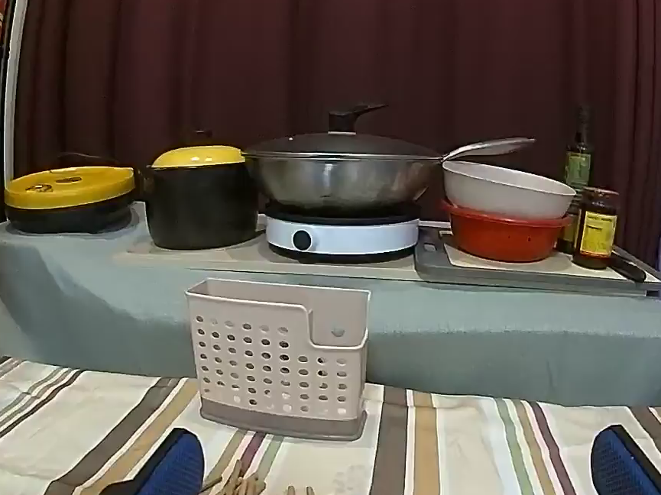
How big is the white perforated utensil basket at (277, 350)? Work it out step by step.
Real span: about 16.0 cm
Edge pixels: (270, 432), (281, 284)
Span in pixels = sqrt((281 - 270)^2 + (432 - 284)^2) = 148 px
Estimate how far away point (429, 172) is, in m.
0.699
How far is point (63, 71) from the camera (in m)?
0.973
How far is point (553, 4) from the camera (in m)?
0.925
